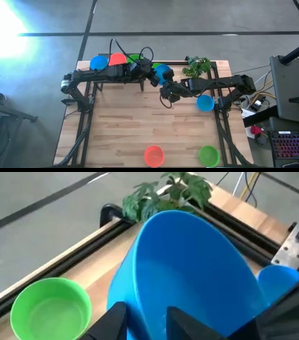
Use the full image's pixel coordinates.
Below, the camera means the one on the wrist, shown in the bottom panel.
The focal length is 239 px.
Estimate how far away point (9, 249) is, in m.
1.513
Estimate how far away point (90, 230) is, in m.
1.670
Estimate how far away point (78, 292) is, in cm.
39.5
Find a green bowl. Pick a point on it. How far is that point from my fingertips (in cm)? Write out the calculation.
Where the fingertips would meet: pixel (149, 316), depth ≈ 11.0 cm
Green bowl: pixel (50, 313), depth ≈ 39.9 cm
Ahead = object depth − fingertip depth = 39.9 − 11.0 = 28.9 cm
Right of the fingertips ≈ -13.9 cm
Down from the fingertips ≈ 4.6 cm
Total distance = √(ahead² + right² + down²) = √(28.9² + (-13.9)² + 4.6²) = 32.4 cm
